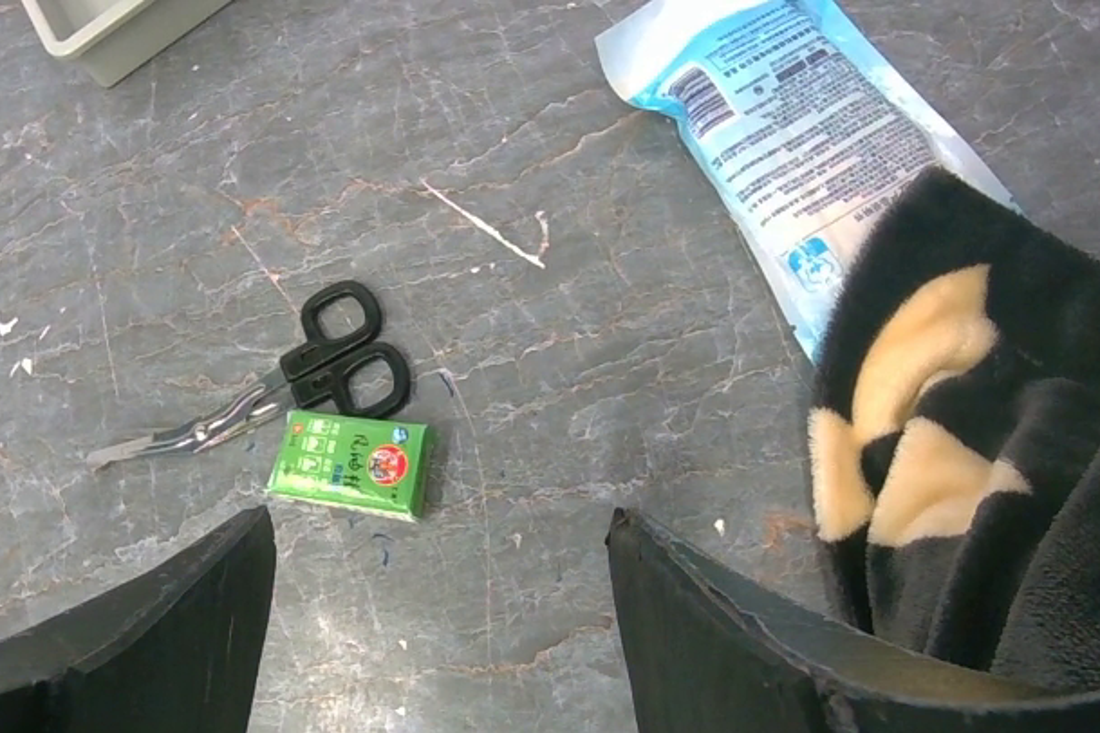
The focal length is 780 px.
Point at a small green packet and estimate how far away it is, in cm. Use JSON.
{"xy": [353, 461], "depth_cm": 29.2}
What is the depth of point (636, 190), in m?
0.31
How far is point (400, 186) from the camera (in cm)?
33.8
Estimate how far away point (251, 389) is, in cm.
32.8
